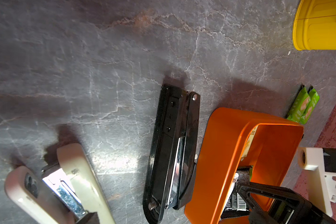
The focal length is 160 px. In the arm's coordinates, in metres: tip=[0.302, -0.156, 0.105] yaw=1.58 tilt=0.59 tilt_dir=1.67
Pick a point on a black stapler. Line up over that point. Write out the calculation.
Black stapler: pixel (173, 155)
Going straight down, the gripper lands at: (125, 148)
Gap right in the picture ≈ 0.042 m
Gap up in the picture ≈ -0.008 m
Picture right, in the arm's axes = (cos(yaw), sin(yaw)) = (cos(1.58), sin(1.58)) = (-0.009, 1.000)
Picture up, in the arm's axes = (-sin(yaw), cos(yaw)) = (-1.000, -0.009)
Move = gap right × picture right + gap up × picture up = 0.042 × (-0.009, 1.000) + (-0.008) × (-1.000, -0.009) = (0.008, 0.042) m
Target = tip + move = (0.302, -0.156) + (0.008, 0.042) = (0.310, -0.114) m
Length of the move = √(0.008² + 0.042²) = 0.043 m
Lined up to begin with (within 0.02 m)? 0.043 ≥ 0.02, so no
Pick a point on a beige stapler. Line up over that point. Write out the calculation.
Beige stapler: pixel (72, 184)
Going straight down, the gripper lands at: (125, 148)
Gap right in the picture ≈ -0.049 m
Gap up in the picture ≈ 0.000 m
Picture right, in the arm's axes = (cos(yaw), sin(yaw)) = (cos(1.58), sin(1.58)) = (-0.009, 1.000)
Picture up, in the arm's axes = (-sin(yaw), cos(yaw)) = (-1.000, -0.009)
Move = gap right × picture right + gap up × picture up = -0.049 × (-0.009, 1.000) + 0.000 × (-1.000, -0.009) = (0.000, -0.049) m
Target = tip + move = (0.302, -0.156) + (0.000, -0.049) = (0.302, -0.205) m
Length of the move = √(0.000² + (-0.049)²) = 0.049 m
Lined up to begin with (within 0.02 m)? 0.049 ≥ 0.02, so no
